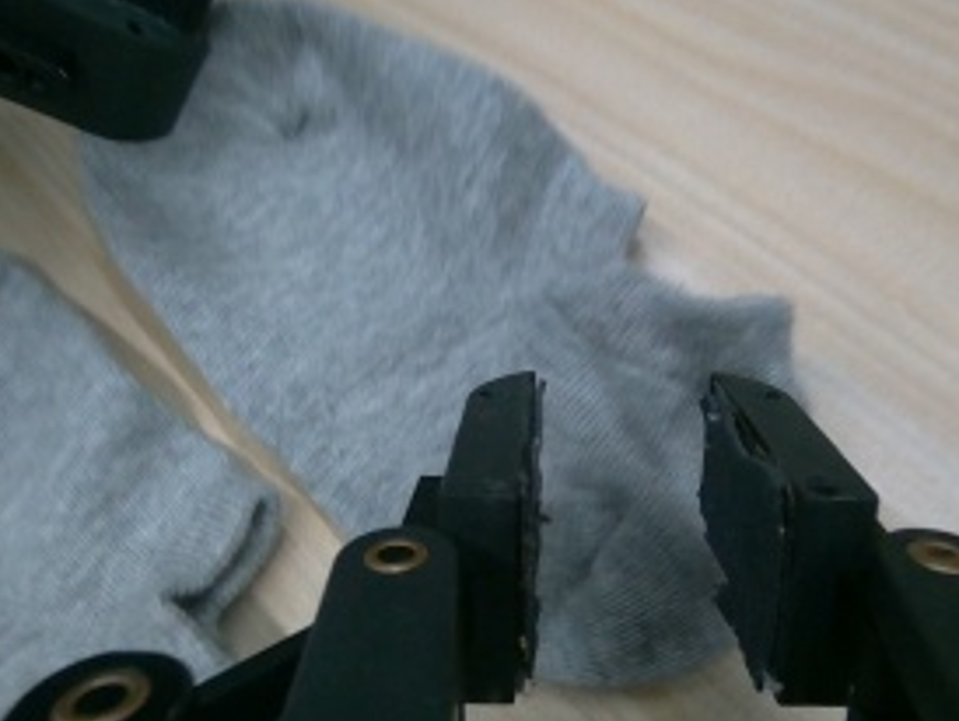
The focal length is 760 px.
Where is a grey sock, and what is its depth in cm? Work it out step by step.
Pixel: (369, 236)
Opposite edges: (320, 501), (583, 169)
Apparent size = √((583 − 320)² + (501 − 169)²) = 424 px
Physical size ≈ 7.6 cm
Distance from the camera = focal length × physical size ÷ apparent size = 760 × 7.6 ÷ 424 = 13.6 cm
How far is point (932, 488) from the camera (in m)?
0.122
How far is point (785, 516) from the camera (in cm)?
7.2
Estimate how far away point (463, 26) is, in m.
0.178
